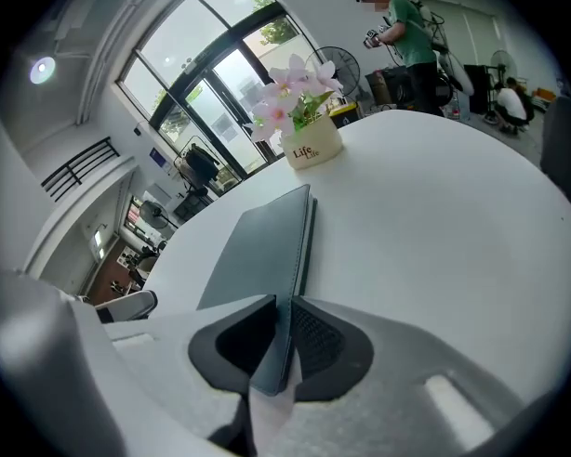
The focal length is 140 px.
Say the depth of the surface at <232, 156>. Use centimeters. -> Approx. 275.7 centimeters
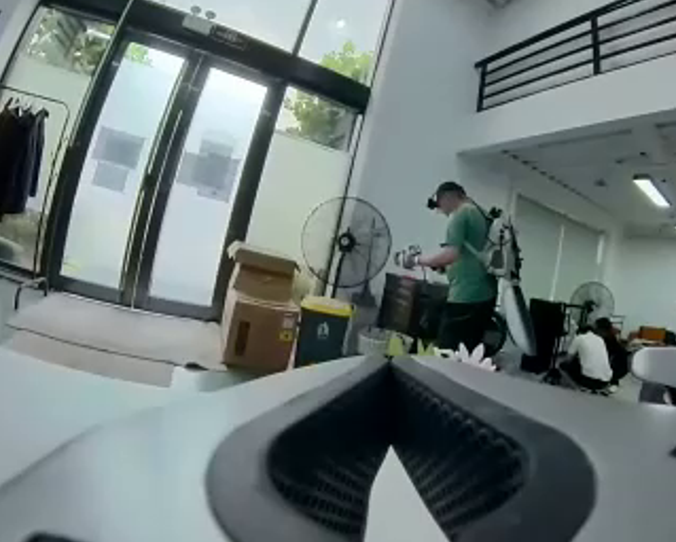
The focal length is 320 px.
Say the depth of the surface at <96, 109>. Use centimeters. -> Approx. 225.7 centimeters
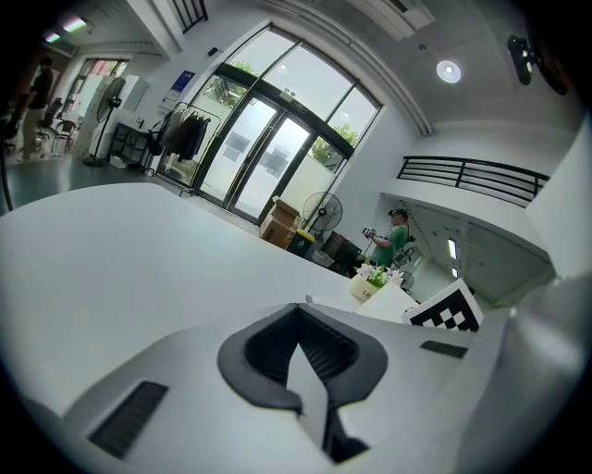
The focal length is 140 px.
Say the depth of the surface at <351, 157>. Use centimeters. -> Approx. 281.0 centimeters
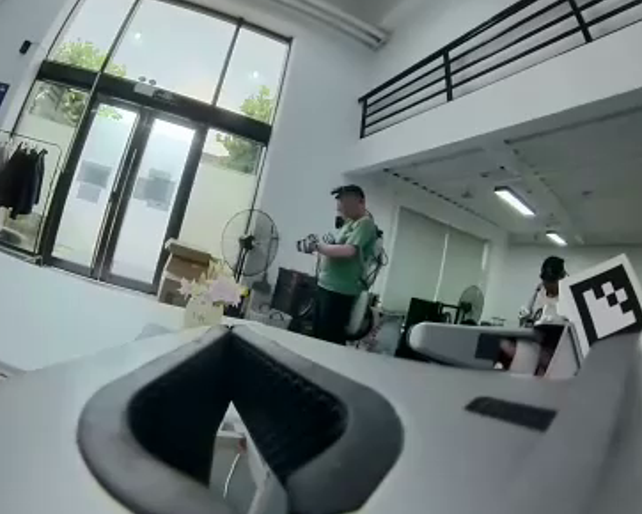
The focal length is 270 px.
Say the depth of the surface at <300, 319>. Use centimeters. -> Approx. 290.7 centimeters
